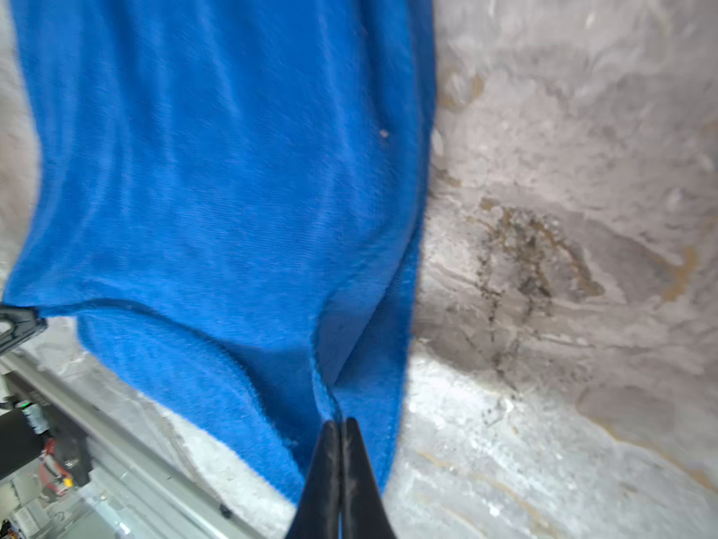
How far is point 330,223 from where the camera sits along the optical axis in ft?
0.373

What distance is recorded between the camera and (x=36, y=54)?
0.170 m

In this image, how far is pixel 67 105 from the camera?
6.38 inches

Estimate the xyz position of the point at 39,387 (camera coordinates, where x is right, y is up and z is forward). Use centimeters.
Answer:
(-38.1, -13.2, 33.4)

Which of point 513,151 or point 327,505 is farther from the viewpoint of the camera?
point 513,151

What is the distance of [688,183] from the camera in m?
0.079

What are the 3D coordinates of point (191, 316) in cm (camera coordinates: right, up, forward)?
(-9.0, -2.3, 15.5)

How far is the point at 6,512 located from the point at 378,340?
3.028 feet

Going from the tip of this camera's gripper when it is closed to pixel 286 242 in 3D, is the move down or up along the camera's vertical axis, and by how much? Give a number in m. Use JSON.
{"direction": "up", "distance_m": 0.059}

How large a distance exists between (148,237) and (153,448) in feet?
0.618

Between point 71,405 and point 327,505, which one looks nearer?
point 327,505

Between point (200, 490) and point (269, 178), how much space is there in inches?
10.78

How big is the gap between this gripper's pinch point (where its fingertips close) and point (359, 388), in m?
0.037

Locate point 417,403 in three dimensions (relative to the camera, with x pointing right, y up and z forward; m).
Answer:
(0.023, -0.051, 0.126)

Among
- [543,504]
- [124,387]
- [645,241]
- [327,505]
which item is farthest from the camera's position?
[124,387]

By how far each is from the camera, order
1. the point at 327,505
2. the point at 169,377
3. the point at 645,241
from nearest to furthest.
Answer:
the point at 327,505 → the point at 645,241 → the point at 169,377

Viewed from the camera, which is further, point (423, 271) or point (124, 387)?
point (124, 387)

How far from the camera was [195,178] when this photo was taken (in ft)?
0.421

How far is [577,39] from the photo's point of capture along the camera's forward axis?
0.080 m

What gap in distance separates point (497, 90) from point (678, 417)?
0.329 ft

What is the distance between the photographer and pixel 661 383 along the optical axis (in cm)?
9.1

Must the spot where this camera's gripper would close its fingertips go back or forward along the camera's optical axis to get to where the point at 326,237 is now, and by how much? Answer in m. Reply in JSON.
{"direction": "forward", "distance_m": 0.021}

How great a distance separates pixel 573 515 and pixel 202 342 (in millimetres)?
170

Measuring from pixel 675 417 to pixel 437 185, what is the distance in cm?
9.1

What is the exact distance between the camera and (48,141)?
0.607ft

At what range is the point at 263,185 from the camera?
0.116 metres

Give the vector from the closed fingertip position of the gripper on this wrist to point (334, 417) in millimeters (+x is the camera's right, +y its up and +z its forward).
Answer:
(-2, -4, 21)
